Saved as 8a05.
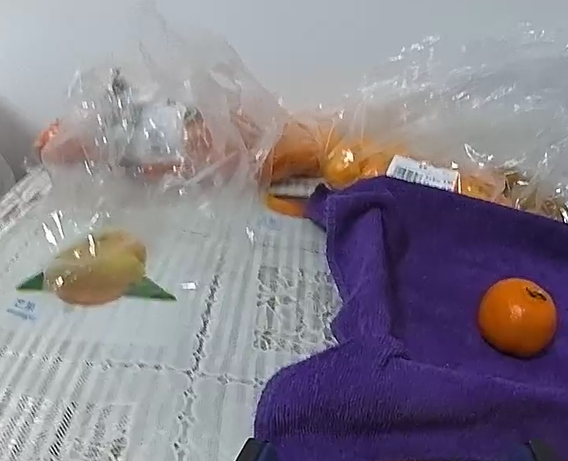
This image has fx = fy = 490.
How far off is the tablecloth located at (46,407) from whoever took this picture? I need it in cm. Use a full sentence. The tablecloth located at (46,407) appears at a camera distance of 17.3 centimetres.
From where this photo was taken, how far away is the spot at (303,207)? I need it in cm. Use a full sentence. The depth of the spot at (303,207) is 35.8 centimetres.
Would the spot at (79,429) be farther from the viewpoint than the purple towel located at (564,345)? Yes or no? No.
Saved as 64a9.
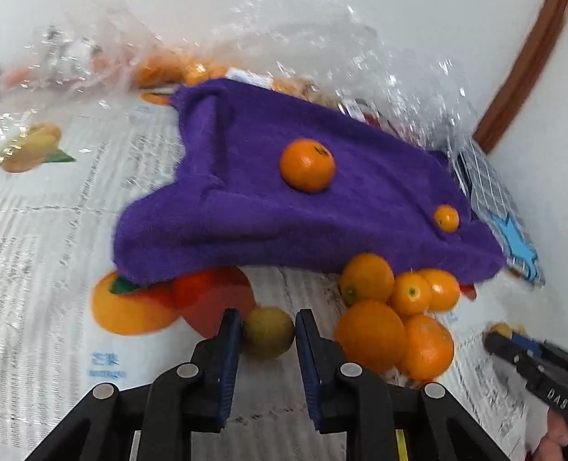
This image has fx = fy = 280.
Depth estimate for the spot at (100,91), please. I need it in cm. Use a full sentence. Along the camera's viewing axis, the spot at (100,91) is 20.3 centimetres out.
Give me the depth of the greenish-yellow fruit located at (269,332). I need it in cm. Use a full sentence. Relative to the camera, the greenish-yellow fruit located at (269,332) sits at a depth of 10.8 centimetres.
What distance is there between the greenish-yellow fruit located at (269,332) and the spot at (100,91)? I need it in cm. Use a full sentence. In the real scene, the greenish-yellow fruit located at (269,332) and the spot at (100,91) are separated by 26.4 centimetres, point to point.
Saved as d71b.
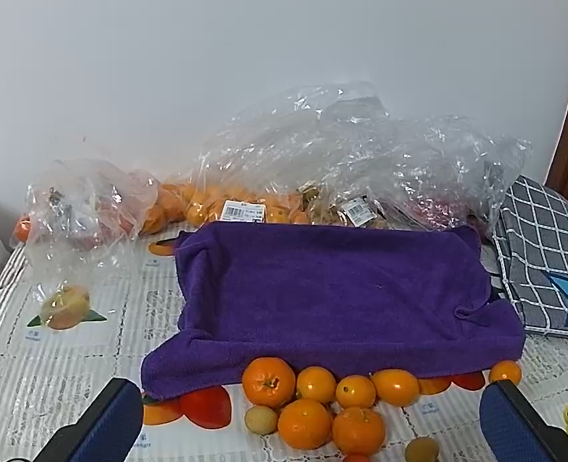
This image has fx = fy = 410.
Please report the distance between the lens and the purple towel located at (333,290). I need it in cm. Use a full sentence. The purple towel located at (333,290) has a depth from the camera of 44.6 centimetres.
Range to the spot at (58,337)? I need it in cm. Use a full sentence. Seen from the camera, the spot at (58,337) lies at a depth of 35.0 centimetres.
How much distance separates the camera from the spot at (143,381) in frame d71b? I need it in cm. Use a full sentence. Seen from the camera, the spot at (143,381) in frame d71b lies at a depth of 30.8 centimetres.
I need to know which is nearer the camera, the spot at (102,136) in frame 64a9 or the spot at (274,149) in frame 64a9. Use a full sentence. Comparing how far the spot at (102,136) in frame 64a9 and the spot at (274,149) in frame 64a9 are from the camera, the nearer is the spot at (102,136) in frame 64a9.
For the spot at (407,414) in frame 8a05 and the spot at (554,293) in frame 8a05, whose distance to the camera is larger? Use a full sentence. Given the spot at (407,414) in frame 8a05 and the spot at (554,293) in frame 8a05, the farther one from the lens is the spot at (554,293) in frame 8a05.
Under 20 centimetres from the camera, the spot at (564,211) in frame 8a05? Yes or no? No.
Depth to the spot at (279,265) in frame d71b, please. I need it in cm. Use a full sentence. The z-distance from the camera to the spot at (279,265) in frame d71b is 47.9 centimetres.
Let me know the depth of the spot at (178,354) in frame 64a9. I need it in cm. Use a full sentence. The scene depth at the spot at (178,354) in frame 64a9 is 10.6 centimetres.
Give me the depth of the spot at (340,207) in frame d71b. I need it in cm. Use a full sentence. Measured from the camera, the spot at (340,207) in frame d71b is 55.0 centimetres away.
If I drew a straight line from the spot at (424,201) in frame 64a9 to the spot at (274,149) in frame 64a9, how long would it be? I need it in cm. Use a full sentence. The distance of the spot at (424,201) in frame 64a9 from the spot at (274,149) in frame 64a9 is about 18.9 centimetres.
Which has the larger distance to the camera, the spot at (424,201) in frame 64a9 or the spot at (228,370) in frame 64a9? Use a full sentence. Checking the spot at (424,201) in frame 64a9 against the spot at (228,370) in frame 64a9, the farther from the camera turns out to be the spot at (424,201) in frame 64a9.
